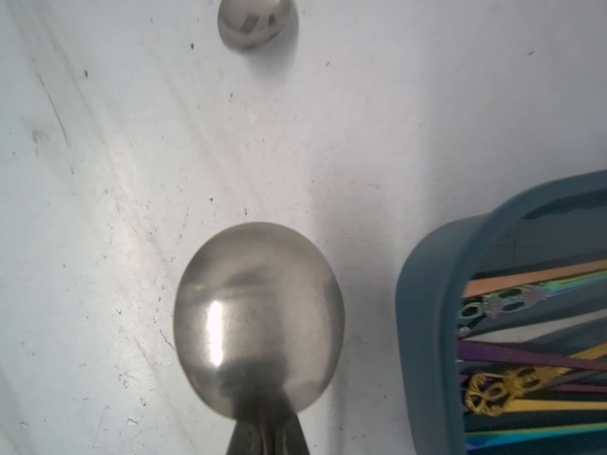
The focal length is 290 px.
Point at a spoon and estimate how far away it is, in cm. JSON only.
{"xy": [251, 20], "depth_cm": 14.8}
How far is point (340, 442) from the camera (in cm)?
16.7
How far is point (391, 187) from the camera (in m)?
0.157
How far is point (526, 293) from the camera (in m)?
0.155
